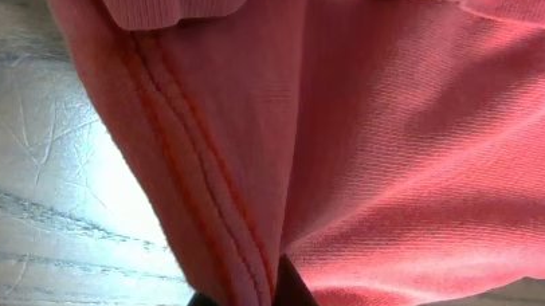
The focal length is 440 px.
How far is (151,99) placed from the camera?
0.293 ft

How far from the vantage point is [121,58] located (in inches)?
3.65

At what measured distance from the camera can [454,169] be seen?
0.482ft

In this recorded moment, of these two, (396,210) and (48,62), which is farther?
(396,210)

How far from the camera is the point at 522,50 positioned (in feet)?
0.438

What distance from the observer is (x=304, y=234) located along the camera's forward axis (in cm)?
13.6

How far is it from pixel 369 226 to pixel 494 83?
0.192 ft

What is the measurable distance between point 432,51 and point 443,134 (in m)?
0.026

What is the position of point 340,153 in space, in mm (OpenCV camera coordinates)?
(20, 0, 129)

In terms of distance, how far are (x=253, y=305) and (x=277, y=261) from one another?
1.0 cm

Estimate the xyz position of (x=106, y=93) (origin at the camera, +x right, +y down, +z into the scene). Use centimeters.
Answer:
(-3.6, -1.3, 9.2)

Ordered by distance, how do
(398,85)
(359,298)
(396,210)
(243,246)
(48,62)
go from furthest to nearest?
1. (359,298)
2. (396,210)
3. (398,85)
4. (48,62)
5. (243,246)

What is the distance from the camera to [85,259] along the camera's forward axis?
140 millimetres

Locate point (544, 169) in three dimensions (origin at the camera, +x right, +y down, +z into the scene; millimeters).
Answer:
(97, 6, 161)

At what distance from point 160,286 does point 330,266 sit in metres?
0.059

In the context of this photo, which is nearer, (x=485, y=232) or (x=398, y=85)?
(x=398, y=85)

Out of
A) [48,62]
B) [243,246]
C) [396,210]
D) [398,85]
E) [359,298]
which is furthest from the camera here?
[359,298]

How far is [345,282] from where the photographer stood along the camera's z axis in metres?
0.160

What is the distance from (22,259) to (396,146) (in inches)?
4.75

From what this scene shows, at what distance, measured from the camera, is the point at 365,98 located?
0.126 metres

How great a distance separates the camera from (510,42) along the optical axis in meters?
0.132

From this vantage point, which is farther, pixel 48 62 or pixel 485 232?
pixel 485 232

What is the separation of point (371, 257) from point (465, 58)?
0.231 ft
